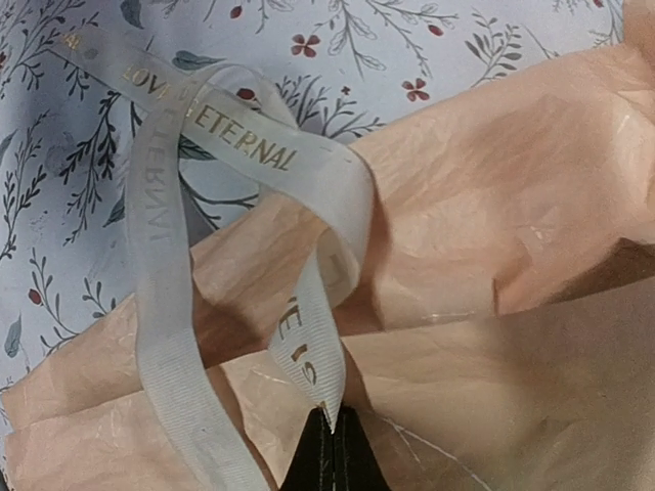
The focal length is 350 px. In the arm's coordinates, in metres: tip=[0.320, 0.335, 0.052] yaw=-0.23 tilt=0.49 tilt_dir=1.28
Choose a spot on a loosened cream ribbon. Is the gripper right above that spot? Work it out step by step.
Loosened cream ribbon: at (159, 275)
Where the gripper would land: (330, 377)
Offset right in the picture ≈ -0.064 m
Offset up in the picture ≈ 0.044 m
Picture right, in the arm's axes = (cos(yaw), sin(yaw)) = (cos(-0.23), sin(-0.23)) = (0.974, -0.228)
Picture up, in the arm's axes = (-sin(yaw), cos(yaw)) = (0.228, 0.974)
Move = offset right * picture right + offset up * picture up = -0.064 * (0.974, -0.228) + 0.044 * (0.228, 0.974) = (-0.052, 0.057) m
Goal = tip + move = (0.320, 0.335) + (-0.052, 0.057) = (0.268, 0.392) m
Length of the move = sqrt((-0.052)^2 + 0.057^2) = 0.077 m
Lined up (within 0.02 m)? 0.077 >= 0.02, so no
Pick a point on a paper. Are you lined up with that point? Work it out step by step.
Paper: at (512, 206)
Where the gripper would land: (330, 377)
Offset right in the picture ≈ 0.062 m
Offset up in the picture ≈ 0.064 m
Picture right, in the arm's axes = (cos(yaw), sin(yaw)) = (cos(-0.23), sin(-0.23)) = (0.974, -0.228)
Picture up, in the arm's axes = (-sin(yaw), cos(yaw)) = (0.228, 0.974)
Move = offset right * picture right + offset up * picture up = 0.062 * (0.974, -0.228) + 0.064 * (0.228, 0.974) = (0.075, 0.048) m
Goal = tip + move = (0.320, 0.335) + (0.075, 0.048) = (0.395, 0.383) m
Length of the move = sqrt(0.075^2 + 0.048^2) = 0.089 m
Lined up (within 0.02 m)? 0.089 >= 0.02, so no
